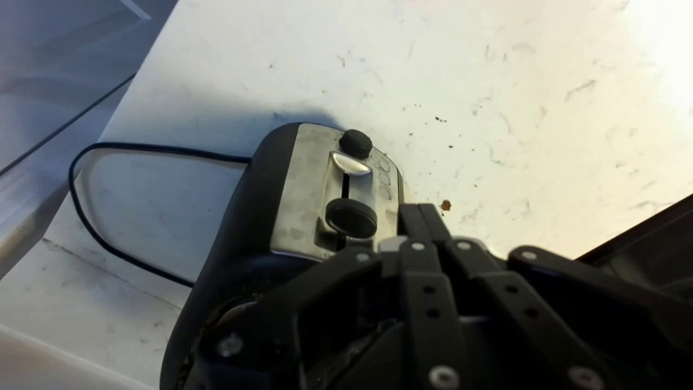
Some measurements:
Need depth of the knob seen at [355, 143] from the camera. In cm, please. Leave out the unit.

33.5

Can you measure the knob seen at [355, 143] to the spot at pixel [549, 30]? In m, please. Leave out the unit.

0.181

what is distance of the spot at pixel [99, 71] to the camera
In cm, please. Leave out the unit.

76.5

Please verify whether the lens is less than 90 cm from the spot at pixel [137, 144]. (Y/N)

Y.

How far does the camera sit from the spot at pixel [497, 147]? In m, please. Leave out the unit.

0.386

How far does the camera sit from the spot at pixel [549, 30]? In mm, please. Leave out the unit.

322

